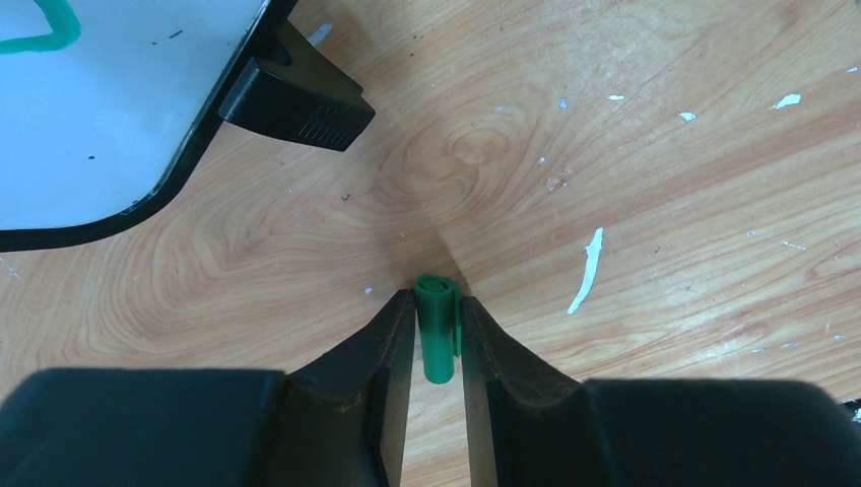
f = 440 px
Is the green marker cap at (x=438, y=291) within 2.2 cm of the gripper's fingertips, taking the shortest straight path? Yes.
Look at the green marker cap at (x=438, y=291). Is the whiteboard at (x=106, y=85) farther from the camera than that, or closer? closer
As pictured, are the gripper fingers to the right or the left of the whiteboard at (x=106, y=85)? right
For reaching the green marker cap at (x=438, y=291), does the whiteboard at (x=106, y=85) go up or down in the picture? down
